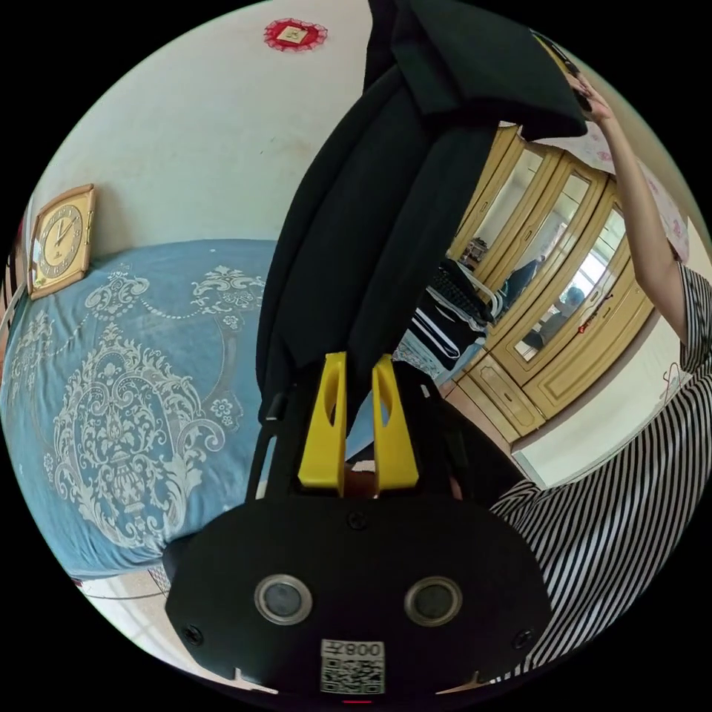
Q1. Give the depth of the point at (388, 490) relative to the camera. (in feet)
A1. 0.2 ft

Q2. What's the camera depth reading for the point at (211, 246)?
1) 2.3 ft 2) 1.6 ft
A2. 1)

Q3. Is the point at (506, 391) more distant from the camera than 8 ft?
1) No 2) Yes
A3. 1)

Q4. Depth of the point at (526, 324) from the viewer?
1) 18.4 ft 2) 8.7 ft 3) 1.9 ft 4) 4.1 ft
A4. 4)

